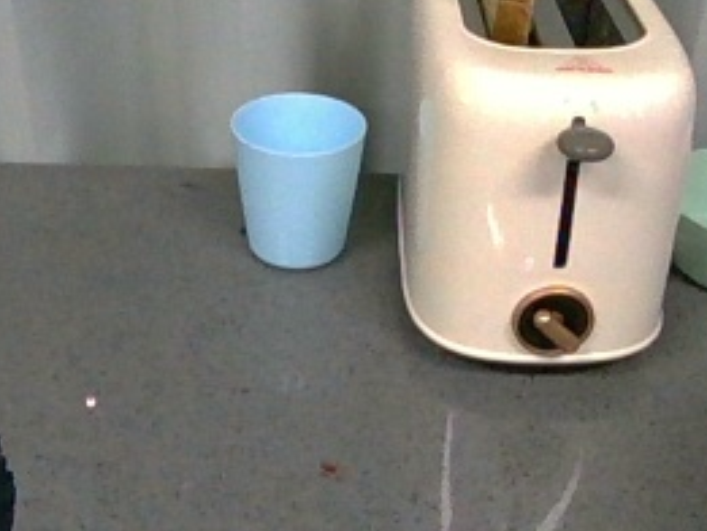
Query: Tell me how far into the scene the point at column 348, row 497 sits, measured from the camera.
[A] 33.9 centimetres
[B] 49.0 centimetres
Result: B
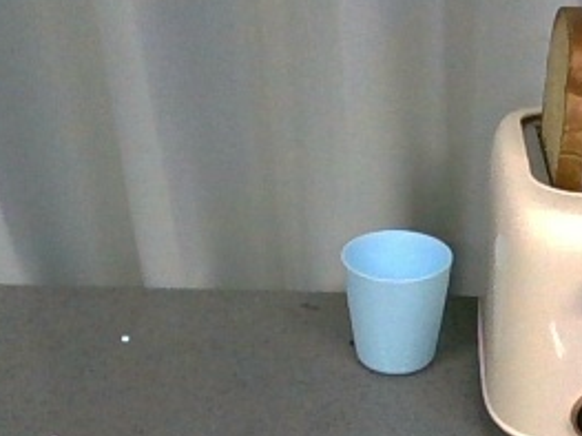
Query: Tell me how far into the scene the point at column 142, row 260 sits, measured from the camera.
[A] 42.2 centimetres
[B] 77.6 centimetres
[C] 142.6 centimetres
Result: B
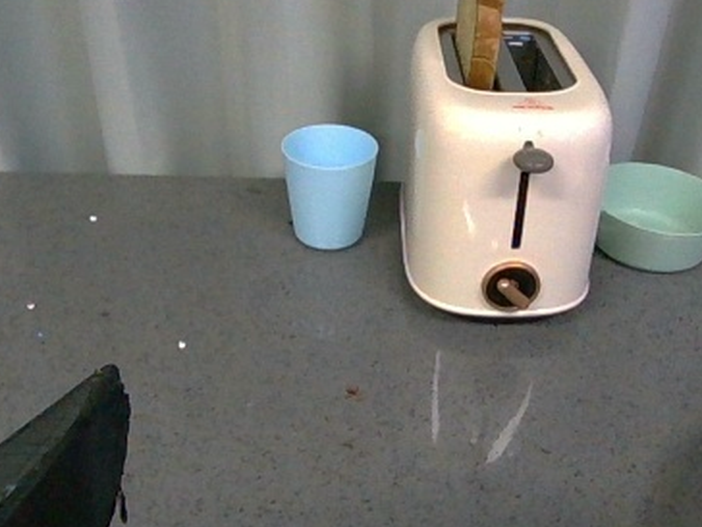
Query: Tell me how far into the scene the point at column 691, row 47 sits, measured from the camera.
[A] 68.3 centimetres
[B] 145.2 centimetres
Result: A
